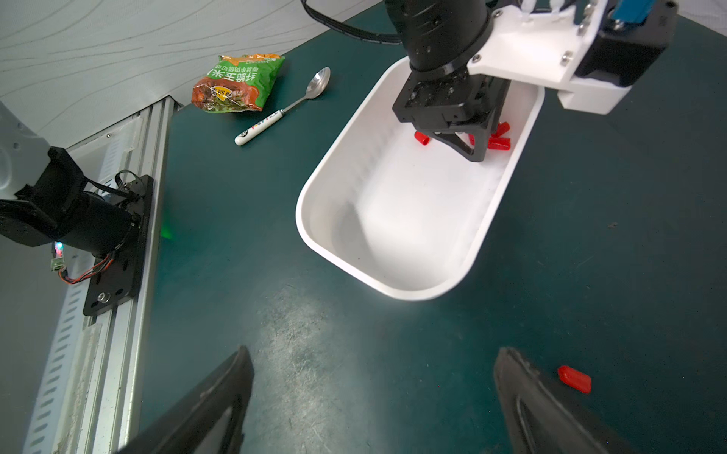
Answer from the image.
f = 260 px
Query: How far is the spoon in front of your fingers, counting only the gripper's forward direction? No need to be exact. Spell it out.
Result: Three hundred eighty-eight millimetres
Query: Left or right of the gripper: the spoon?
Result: Left
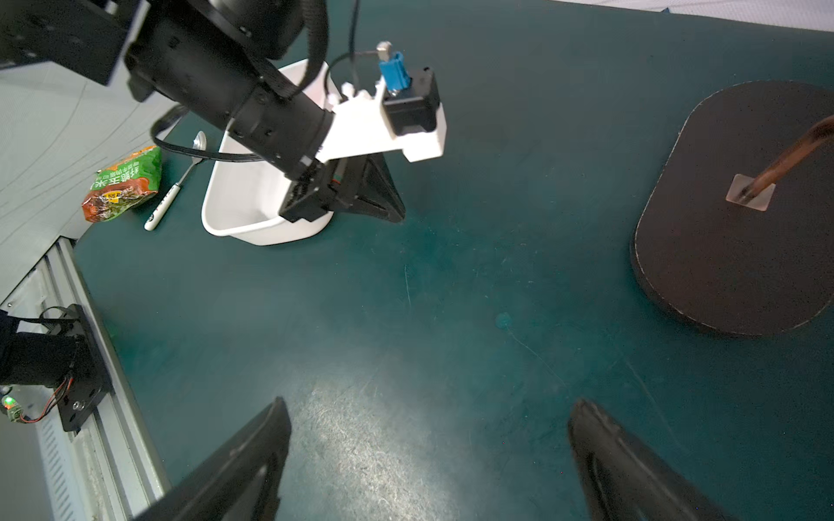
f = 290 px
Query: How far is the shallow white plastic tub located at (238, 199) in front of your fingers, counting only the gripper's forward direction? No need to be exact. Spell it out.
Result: Three hundred forty-three millimetres
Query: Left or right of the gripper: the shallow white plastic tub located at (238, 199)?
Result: Left
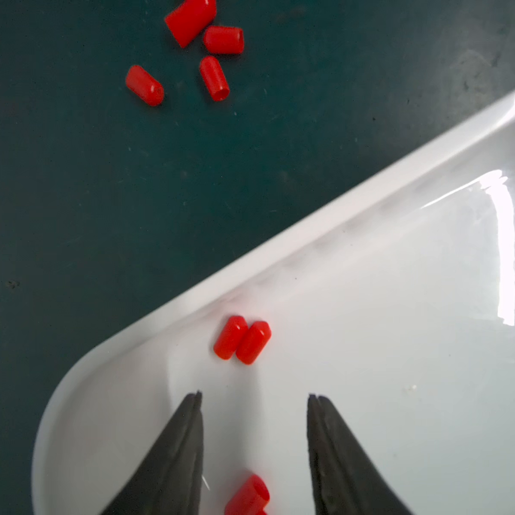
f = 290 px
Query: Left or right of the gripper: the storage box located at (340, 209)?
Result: Right
